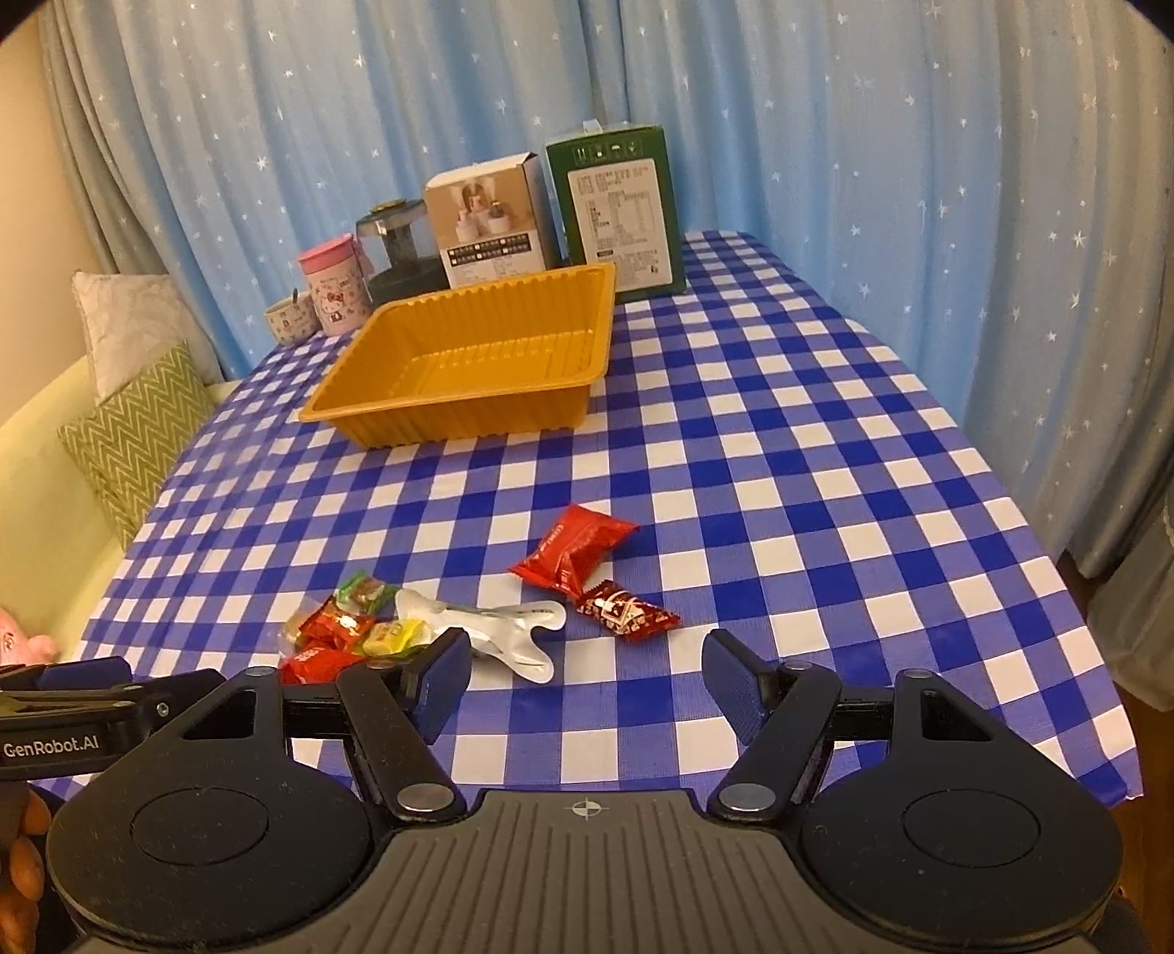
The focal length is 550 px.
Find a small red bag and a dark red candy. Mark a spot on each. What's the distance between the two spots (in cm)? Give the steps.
Small red bag: pixel (577, 551), depth ≈ 30.5 cm
Dark red candy: pixel (628, 613), depth ≈ 28.0 cm
Gap in the image plane ≈ 4.1 cm
Depth gap = 30.5 - 28.0 = 2.5 cm
Distance = √(gap in the image plane² + depth gap²) = √(4.1² + 2.5²) = 4.8 cm
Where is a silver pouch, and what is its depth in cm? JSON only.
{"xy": [500, 628], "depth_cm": 28.1}
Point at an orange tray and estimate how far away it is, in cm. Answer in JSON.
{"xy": [470, 360], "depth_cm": 55.1}
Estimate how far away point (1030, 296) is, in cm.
66.7
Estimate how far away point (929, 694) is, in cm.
7.5
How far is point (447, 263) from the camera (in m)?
0.65
